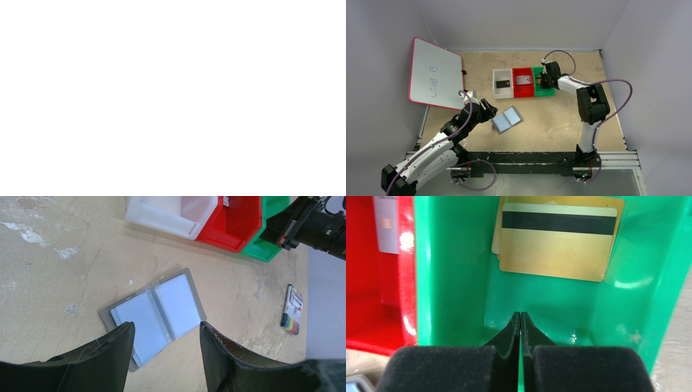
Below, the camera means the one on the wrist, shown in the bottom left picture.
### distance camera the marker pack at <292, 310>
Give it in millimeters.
552 millimeters

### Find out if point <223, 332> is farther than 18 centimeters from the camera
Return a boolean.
true

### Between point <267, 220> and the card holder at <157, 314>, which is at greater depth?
point <267, 220>

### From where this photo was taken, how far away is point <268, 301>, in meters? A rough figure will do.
0.49 meters

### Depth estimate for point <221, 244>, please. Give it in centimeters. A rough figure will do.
33 centimeters

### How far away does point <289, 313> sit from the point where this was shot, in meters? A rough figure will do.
0.54 meters

